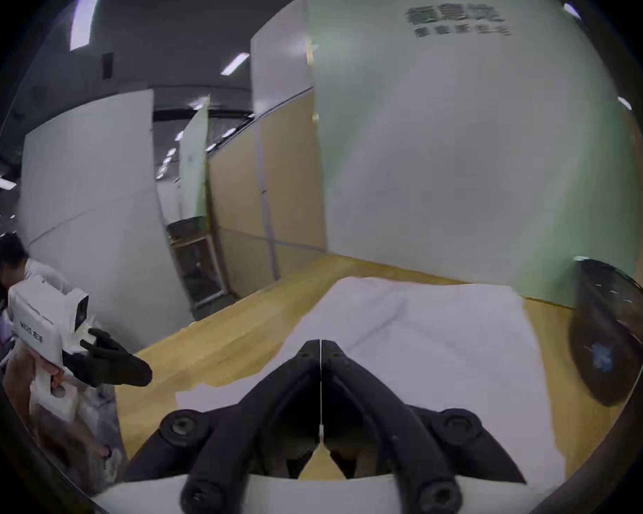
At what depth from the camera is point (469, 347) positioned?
242 mm

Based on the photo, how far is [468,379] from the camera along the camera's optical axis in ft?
0.641

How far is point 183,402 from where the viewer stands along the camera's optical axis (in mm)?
212

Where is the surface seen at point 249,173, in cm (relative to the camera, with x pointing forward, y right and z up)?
(100.1, -40.0, 46.8)

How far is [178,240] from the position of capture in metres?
1.487

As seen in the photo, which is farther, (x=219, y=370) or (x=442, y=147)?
(x=442, y=147)

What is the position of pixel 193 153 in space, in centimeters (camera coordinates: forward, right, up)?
(161.1, -133.3, 108.1)

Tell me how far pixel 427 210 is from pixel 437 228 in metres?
0.056

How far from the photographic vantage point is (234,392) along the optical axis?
246 millimetres

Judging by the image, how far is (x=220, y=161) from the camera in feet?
4.020

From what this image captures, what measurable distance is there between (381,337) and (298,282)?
0.309 meters

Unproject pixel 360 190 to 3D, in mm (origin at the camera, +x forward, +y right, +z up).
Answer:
(594, 122, 209)

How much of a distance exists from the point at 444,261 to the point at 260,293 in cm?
52.0

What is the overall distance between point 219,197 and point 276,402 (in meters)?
1.645

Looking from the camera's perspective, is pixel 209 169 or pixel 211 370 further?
pixel 209 169

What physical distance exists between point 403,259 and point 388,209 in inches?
6.22

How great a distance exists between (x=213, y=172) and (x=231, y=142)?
0.449 m

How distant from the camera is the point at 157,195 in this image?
102.2cm

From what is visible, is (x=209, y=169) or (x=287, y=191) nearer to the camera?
(x=287, y=191)

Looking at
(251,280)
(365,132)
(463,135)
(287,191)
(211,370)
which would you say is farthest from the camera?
(251,280)

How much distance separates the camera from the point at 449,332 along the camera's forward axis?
0.293m

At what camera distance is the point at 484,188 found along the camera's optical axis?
357mm

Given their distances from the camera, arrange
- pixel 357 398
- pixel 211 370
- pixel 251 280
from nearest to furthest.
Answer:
pixel 357 398 < pixel 211 370 < pixel 251 280
